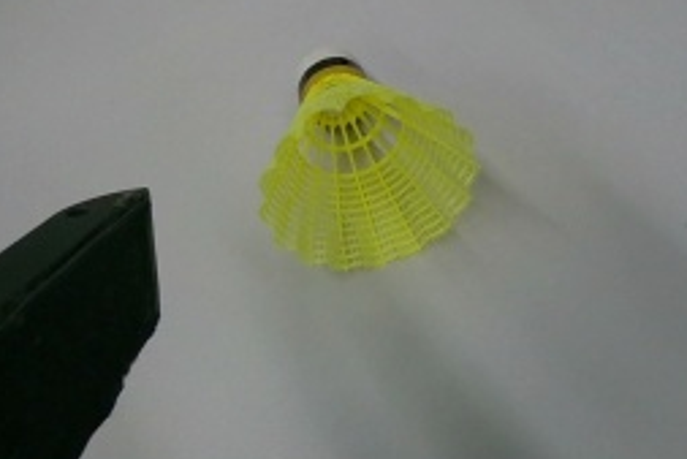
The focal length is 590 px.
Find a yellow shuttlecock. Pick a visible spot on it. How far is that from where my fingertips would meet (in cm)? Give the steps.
Where the fingertips would meet: at (431, 197), depth ≈ 11.2 cm
Yellow shuttlecock: at (370, 172), depth ≈ 20.8 cm
Ahead = object depth − fingertip depth = 20.8 − 11.2 = 9.6 cm
Right of the fingertips ≈ -1.4 cm
Down from the fingertips ≈ -0.3 cm
Total distance = √(ahead² + right² + down²) = √(9.6² + (-1.4)² + (-0.3)²) = 9.7 cm
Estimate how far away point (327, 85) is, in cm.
19.7
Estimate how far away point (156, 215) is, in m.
0.212
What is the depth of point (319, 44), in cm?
25.1
